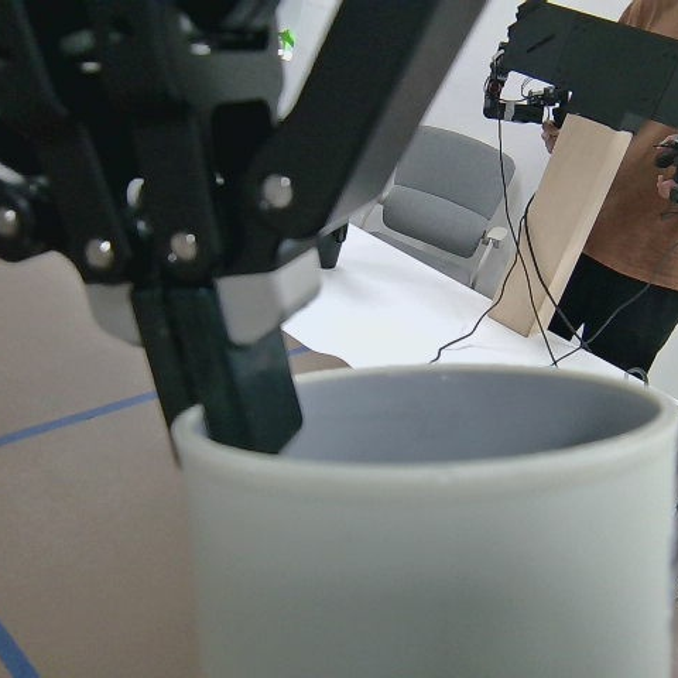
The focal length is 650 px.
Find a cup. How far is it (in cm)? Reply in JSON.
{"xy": [462, 521], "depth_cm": 10.3}
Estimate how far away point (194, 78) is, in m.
0.113
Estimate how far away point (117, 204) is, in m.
0.127
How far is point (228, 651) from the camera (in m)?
0.120
